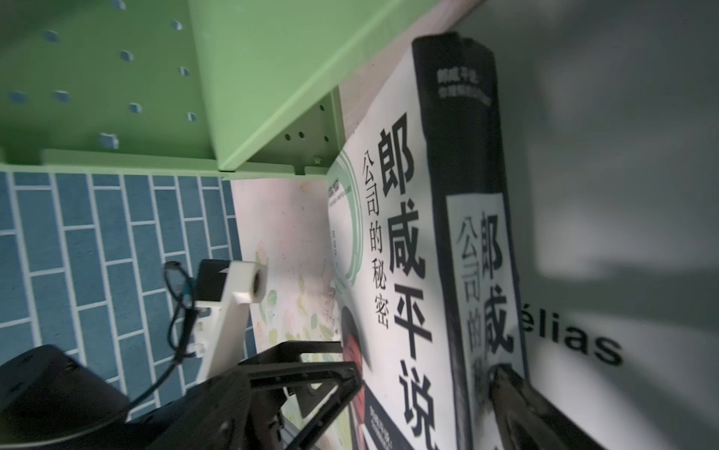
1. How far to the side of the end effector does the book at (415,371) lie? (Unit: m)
0.02 m right.
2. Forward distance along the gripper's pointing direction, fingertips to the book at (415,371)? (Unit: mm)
Approximately 8 mm.
